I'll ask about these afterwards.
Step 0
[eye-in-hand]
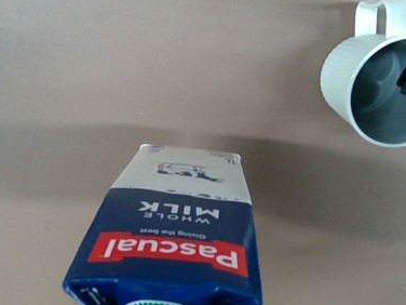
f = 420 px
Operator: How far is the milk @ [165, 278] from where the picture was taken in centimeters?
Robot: 12.7 cm.
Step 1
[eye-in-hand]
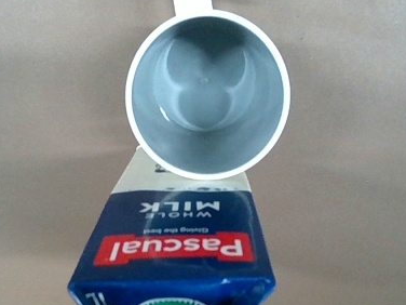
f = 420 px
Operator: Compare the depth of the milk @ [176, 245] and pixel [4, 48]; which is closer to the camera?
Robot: The milk @ [176, 245].
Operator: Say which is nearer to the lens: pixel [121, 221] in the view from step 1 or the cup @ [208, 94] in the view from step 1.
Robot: Pixel [121, 221] in the view from step 1.
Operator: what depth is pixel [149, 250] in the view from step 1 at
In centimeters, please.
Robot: 14.9 cm.
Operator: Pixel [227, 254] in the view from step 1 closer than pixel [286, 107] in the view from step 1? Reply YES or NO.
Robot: YES.
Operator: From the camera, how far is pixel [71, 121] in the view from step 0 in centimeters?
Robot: 43.0 cm.
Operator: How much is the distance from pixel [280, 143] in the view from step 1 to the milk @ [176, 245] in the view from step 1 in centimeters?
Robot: 17.8 cm.
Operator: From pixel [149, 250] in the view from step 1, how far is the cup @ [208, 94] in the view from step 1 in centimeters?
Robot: 17.2 cm.
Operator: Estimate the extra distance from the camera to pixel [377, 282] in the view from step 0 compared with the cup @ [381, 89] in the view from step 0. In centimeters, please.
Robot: 6.7 cm.
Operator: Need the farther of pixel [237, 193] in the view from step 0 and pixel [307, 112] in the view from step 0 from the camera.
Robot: Pixel [307, 112] in the view from step 0.
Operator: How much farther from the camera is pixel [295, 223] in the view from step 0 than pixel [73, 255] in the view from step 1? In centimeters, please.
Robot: 12.0 cm.
